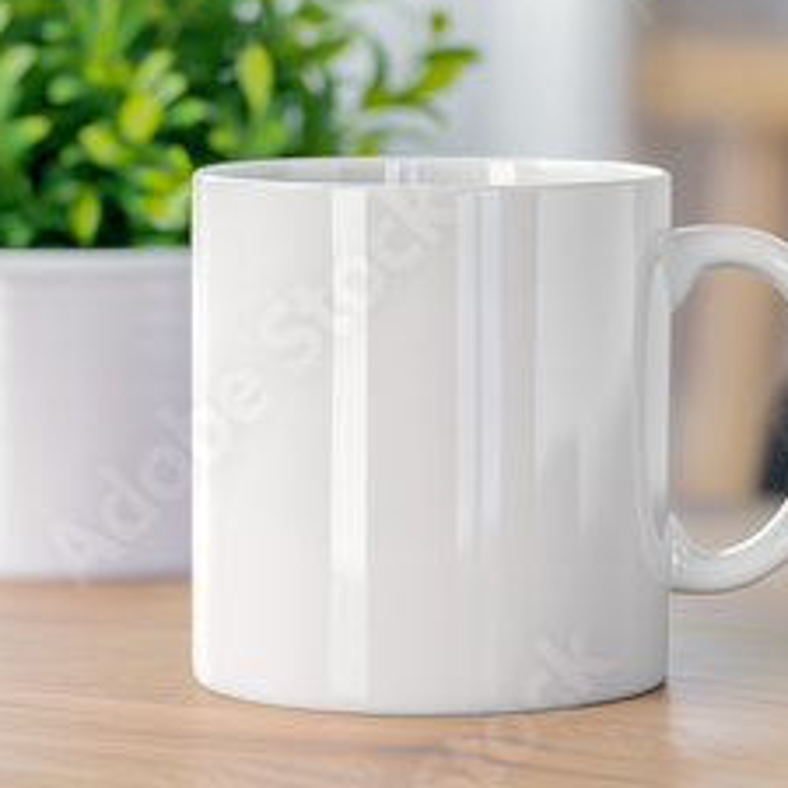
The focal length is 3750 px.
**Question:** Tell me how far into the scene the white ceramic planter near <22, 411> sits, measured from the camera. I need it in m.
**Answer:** 0.754 m

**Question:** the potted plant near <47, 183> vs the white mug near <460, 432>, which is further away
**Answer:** the potted plant

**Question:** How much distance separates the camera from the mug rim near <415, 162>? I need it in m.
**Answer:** 0.691 m

